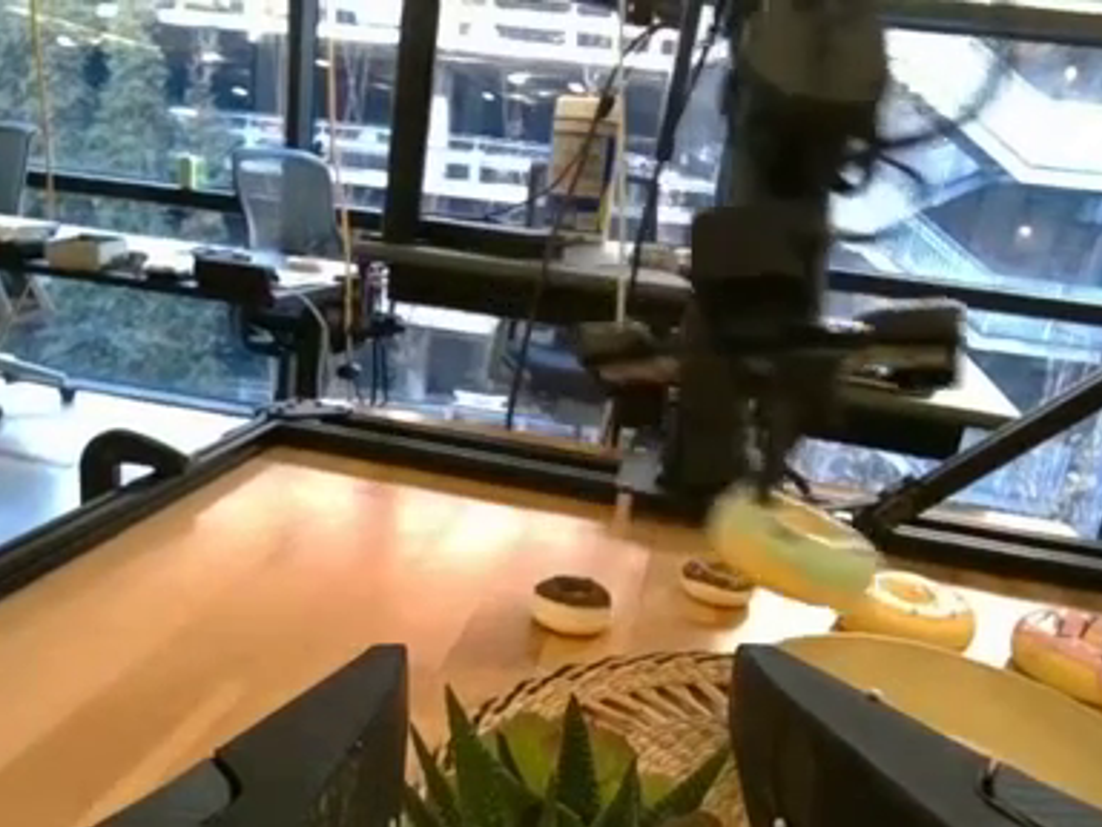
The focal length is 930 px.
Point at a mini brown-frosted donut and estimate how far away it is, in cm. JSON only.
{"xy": [572, 601], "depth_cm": 55.8}
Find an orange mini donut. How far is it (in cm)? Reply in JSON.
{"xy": [1089, 656], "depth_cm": 54.3}
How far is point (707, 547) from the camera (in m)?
0.721
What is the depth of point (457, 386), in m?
2.763
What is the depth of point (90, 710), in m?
0.412
